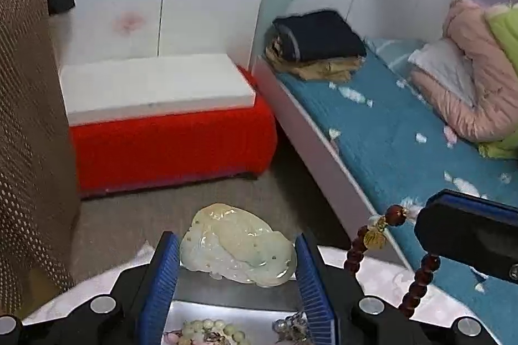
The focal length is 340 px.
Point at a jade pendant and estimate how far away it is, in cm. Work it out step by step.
Location: (237, 250)
Endpoints: (230, 279), (250, 212)
Apparent size = √((250 - 230)² + (279 - 212)²) = 70 px
Physical size ≈ 2.6 cm
Depth = focal length · physical size / apparent size = 340 · 2.6 / 70 = 12.6 cm
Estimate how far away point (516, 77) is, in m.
0.856
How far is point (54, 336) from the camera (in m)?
0.066
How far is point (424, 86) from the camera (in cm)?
117.8
